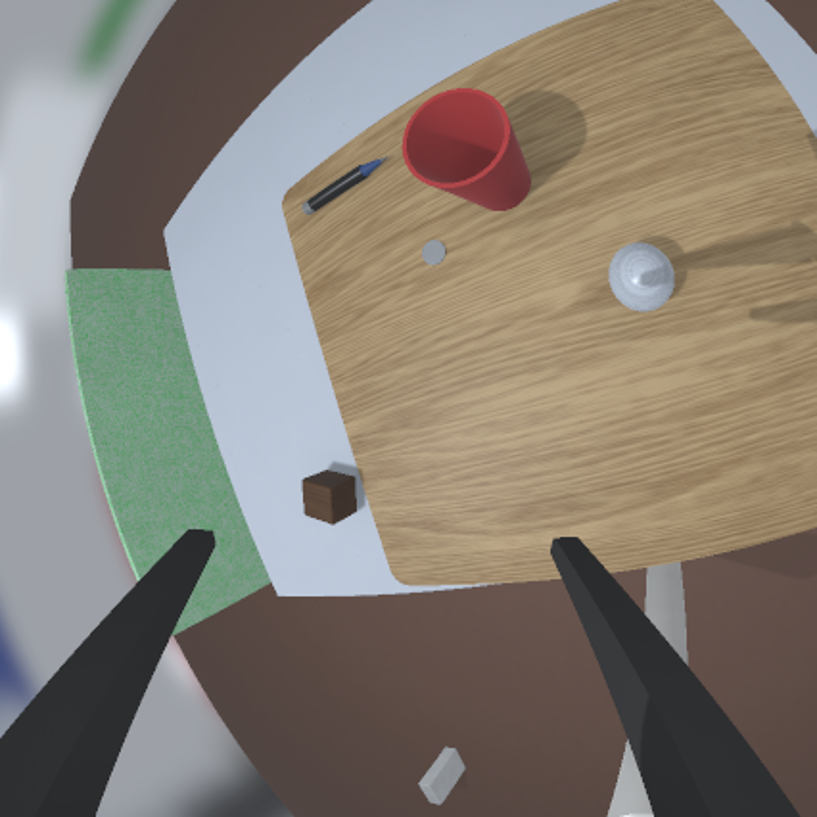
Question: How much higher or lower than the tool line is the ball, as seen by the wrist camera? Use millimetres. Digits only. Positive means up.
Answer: 72

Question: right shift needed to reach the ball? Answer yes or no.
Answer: yes

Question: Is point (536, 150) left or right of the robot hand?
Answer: right

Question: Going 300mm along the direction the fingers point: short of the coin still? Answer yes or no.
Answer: no

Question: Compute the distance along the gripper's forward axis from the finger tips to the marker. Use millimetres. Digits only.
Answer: 297

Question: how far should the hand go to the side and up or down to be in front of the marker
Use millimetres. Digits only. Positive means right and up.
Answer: [-42, 147]

